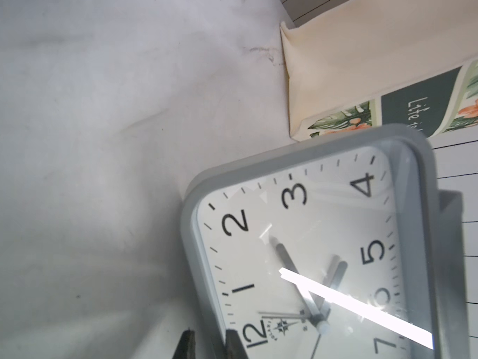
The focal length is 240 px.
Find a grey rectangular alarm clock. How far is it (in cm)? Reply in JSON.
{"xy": [334, 208], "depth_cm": 9.9}
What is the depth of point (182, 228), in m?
0.091
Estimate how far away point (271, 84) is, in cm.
23.9
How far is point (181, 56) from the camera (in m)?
0.129
